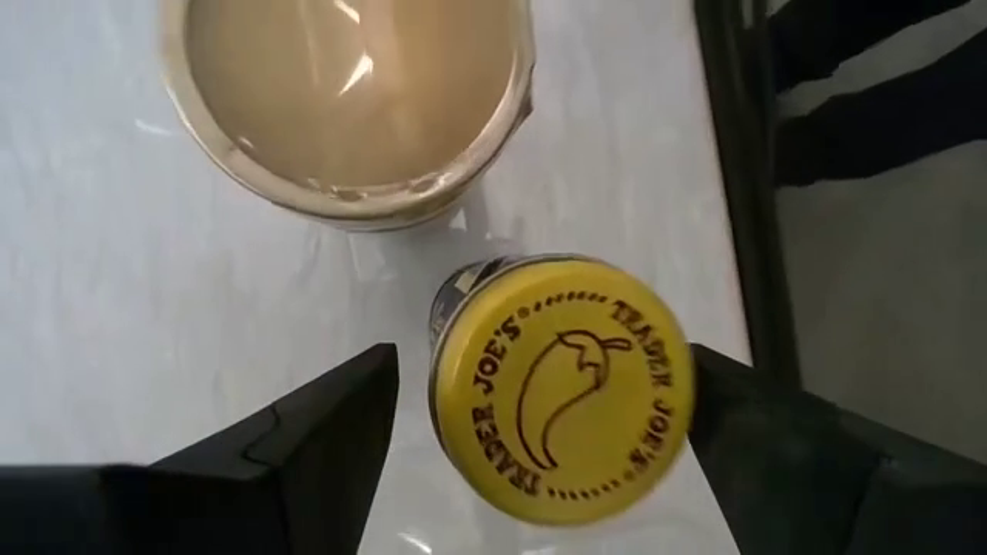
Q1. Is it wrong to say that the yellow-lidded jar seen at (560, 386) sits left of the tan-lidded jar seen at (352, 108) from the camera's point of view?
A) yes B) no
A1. A

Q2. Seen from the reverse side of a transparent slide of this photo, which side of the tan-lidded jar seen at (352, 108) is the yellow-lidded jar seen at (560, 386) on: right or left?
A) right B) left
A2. B

